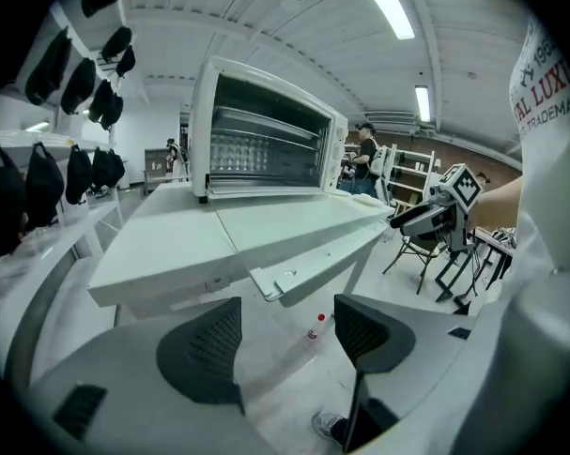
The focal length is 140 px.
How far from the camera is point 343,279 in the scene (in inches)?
46.93

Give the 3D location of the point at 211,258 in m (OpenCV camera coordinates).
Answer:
(-0.064, 0.027, 0.116)

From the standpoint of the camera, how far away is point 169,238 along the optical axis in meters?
0.13

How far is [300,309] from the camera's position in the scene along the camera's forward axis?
0.87 m

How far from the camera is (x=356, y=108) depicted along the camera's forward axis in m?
2.59

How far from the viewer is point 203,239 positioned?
14.0 centimetres

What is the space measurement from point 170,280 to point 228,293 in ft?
3.12

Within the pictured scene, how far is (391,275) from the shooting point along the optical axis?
1325mm

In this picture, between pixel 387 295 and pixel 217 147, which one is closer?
pixel 217 147

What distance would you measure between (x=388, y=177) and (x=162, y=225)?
4077 millimetres

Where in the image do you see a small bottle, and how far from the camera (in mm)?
(315, 329), 625 mm

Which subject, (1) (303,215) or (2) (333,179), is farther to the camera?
(2) (333,179)

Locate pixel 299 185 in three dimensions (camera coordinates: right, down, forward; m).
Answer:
(0.040, -0.122, 0.397)

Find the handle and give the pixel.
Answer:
(330, 263)

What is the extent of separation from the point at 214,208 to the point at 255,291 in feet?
2.88

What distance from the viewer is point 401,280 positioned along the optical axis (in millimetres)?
1244

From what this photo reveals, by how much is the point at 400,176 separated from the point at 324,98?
2732 millimetres

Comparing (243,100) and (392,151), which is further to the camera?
(392,151)

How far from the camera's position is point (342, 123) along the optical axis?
361mm
